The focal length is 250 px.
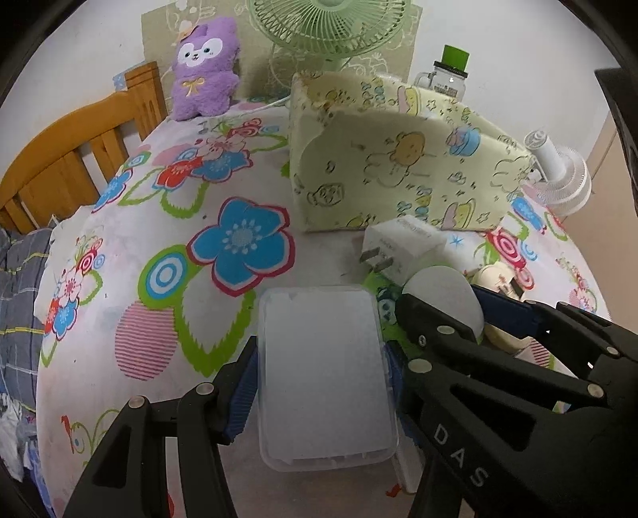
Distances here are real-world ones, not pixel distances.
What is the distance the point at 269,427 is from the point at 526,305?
13.7cm

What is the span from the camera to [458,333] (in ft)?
0.270

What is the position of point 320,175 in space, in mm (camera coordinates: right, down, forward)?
(-1, -61, 137)

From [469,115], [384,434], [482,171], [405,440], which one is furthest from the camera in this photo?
[469,115]

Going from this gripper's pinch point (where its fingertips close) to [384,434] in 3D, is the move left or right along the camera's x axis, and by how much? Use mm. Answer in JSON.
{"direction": "right", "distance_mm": 25}

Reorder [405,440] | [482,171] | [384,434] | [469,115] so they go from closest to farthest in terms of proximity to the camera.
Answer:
[384,434] < [405,440] < [482,171] < [469,115]

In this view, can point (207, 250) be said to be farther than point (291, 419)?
Yes

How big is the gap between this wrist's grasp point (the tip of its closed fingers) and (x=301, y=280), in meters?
0.048

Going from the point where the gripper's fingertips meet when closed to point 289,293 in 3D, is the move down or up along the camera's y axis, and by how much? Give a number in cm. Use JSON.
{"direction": "up", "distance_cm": 2.8}

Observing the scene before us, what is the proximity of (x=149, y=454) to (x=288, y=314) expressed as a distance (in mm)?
81

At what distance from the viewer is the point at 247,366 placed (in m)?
0.086

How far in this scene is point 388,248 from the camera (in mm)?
146

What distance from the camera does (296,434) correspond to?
0.079 metres

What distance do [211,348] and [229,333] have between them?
0.015m

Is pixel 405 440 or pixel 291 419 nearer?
pixel 291 419

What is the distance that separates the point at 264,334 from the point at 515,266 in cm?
23.7

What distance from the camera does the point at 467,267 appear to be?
0.592ft

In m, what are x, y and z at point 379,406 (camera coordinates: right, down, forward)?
(0.023, 0.051, 0.087)

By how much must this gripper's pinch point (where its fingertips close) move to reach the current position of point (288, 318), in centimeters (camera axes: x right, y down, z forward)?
(-1.5, -1.7, -2.4)

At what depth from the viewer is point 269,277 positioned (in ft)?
0.531

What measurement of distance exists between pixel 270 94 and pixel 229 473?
1.978 feet

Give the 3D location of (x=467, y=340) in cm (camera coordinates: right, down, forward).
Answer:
(5.5, 2.3, 7.9)

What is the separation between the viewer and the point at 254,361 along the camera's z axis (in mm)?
93

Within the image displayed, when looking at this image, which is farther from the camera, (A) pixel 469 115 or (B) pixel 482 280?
(A) pixel 469 115

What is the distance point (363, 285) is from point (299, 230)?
66 millimetres

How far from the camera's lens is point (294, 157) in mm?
141

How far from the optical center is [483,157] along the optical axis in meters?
0.127
